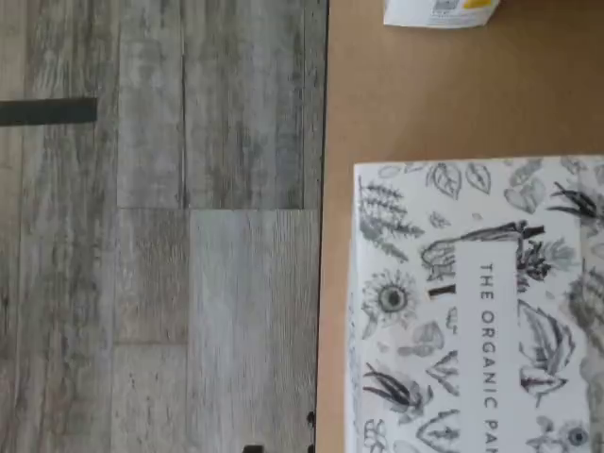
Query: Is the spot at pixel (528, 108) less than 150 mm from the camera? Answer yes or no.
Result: No
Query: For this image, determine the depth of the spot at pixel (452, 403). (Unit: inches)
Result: 5.5 in
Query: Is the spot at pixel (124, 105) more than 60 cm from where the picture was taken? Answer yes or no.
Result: No
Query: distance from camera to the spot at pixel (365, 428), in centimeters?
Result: 14.5 cm
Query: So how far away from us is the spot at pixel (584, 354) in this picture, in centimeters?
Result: 13.6 cm
